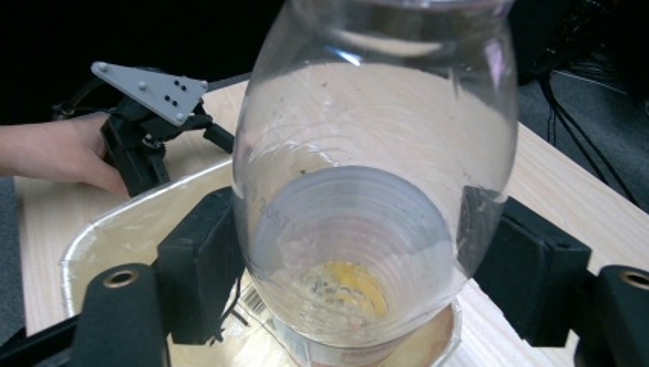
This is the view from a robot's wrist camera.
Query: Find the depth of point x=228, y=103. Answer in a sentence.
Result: The camera is separated from point x=228, y=103 by 0.462 m.
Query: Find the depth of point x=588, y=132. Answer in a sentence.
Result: The camera is separated from point x=588, y=132 by 1.404 m.
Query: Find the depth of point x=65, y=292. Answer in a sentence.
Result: The camera is separated from point x=65, y=292 by 0.155 m.
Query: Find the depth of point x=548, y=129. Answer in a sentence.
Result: The camera is separated from point x=548, y=129 by 1.403 m.
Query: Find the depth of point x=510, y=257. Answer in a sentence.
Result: The camera is separated from point x=510, y=257 by 0.079 m.
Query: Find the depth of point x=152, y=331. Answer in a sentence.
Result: The camera is separated from point x=152, y=331 by 0.050 m.
